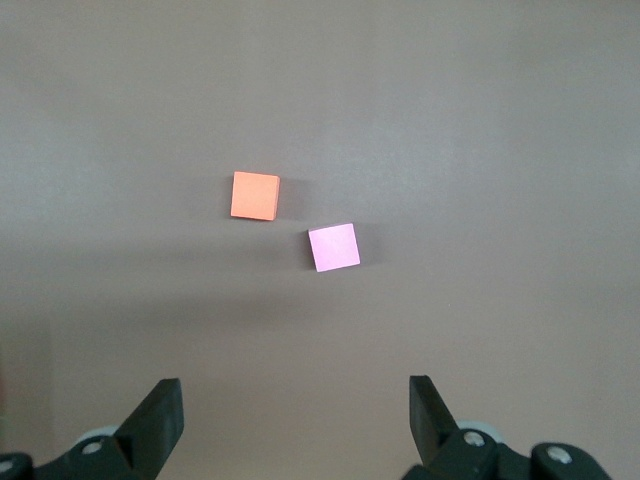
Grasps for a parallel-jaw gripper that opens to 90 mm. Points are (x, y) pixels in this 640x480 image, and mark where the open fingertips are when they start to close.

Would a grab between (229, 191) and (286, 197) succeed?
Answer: Yes

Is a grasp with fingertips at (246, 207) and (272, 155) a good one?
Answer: No

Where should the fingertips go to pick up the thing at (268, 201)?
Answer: [[229, 193], [285, 199]]

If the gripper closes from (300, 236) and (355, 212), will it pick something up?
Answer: Yes

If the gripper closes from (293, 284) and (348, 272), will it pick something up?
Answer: No

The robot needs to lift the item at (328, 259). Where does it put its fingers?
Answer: [[305, 250], [361, 240]]

